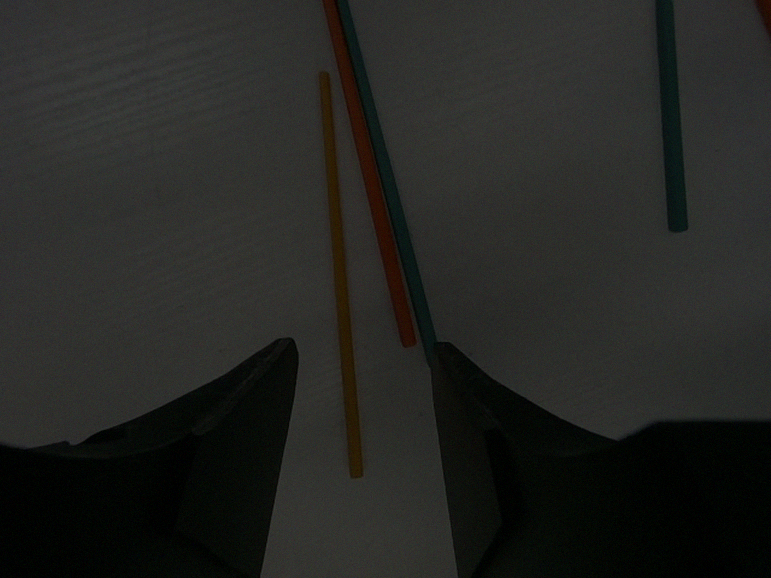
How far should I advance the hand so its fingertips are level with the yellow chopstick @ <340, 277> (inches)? 2.3 in.
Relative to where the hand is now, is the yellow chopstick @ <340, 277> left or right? Left.
